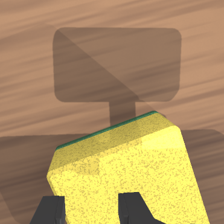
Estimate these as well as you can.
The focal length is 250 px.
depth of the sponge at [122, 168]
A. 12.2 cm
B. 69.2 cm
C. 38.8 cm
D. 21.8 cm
A. 12.2 cm
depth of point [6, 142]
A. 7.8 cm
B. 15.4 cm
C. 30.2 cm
B. 15.4 cm
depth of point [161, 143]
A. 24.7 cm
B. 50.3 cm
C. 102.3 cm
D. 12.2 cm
D. 12.2 cm
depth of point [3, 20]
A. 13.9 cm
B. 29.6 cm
A. 13.9 cm
